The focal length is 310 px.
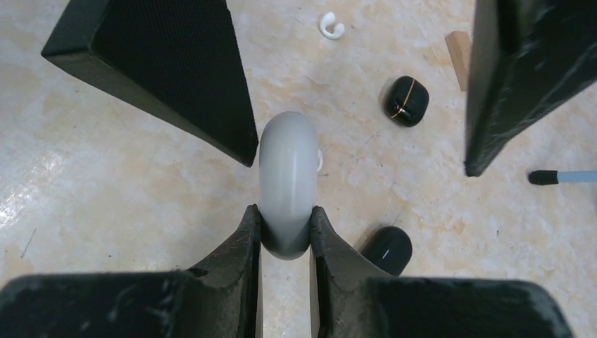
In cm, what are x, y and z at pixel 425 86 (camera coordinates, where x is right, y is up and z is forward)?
(15.1, 10.1, 36.1)

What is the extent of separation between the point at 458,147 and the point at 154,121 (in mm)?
325

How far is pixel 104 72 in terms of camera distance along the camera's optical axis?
83 mm

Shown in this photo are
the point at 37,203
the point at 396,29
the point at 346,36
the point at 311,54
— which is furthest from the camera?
the point at 396,29

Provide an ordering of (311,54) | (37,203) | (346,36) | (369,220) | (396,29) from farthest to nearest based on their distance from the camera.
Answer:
1. (396,29)
2. (346,36)
3. (311,54)
4. (369,220)
5. (37,203)

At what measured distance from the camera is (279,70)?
0.297 meters

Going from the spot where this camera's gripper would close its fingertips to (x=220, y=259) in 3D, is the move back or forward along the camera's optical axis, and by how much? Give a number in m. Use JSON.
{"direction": "back", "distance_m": 0.069}

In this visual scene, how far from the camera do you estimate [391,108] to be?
1.042 ft

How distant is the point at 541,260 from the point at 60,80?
1.718ft

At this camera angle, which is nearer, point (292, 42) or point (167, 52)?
point (167, 52)

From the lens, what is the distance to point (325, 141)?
0.972ft

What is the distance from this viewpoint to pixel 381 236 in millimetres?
276

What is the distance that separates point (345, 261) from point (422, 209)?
0.263 metres

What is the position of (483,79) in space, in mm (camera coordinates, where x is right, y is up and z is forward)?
(42, 21, 69)

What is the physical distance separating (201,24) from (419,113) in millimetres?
267

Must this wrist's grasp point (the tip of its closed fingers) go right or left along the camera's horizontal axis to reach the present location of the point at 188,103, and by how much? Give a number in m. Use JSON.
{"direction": "left", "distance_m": 0.033}

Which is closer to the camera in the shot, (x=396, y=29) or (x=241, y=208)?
(x=241, y=208)

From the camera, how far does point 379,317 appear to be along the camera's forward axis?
0.031 meters

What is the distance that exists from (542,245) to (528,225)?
30 mm

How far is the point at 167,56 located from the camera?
93 millimetres

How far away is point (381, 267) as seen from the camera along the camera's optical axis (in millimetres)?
261

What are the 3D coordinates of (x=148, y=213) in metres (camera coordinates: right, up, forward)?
(-0.114, -0.032, 0.230)

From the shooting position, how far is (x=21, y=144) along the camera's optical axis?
21.2cm

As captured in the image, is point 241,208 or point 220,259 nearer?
point 220,259

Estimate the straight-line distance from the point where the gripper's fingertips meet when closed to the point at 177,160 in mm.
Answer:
138

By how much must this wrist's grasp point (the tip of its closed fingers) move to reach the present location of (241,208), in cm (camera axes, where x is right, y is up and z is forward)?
(-4.4, -1.1, 10.6)

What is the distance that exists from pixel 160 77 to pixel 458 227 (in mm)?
333
